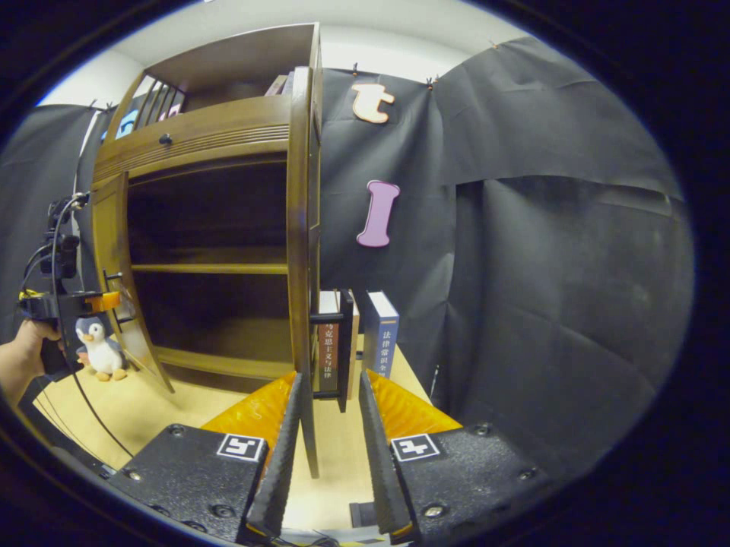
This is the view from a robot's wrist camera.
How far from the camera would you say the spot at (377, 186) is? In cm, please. 101.2
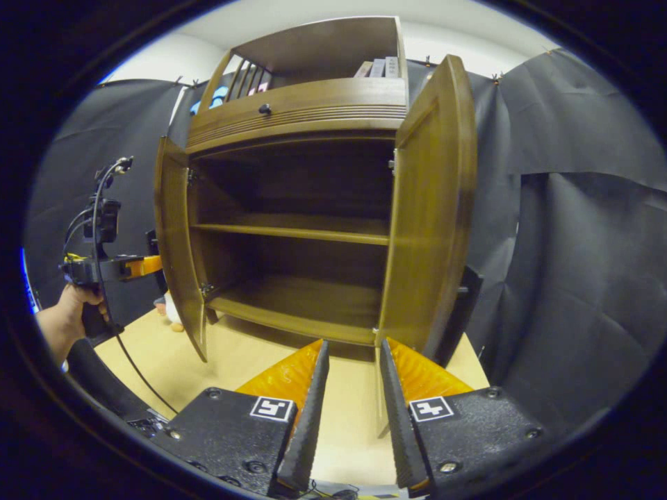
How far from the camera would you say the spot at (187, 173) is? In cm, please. 44.9
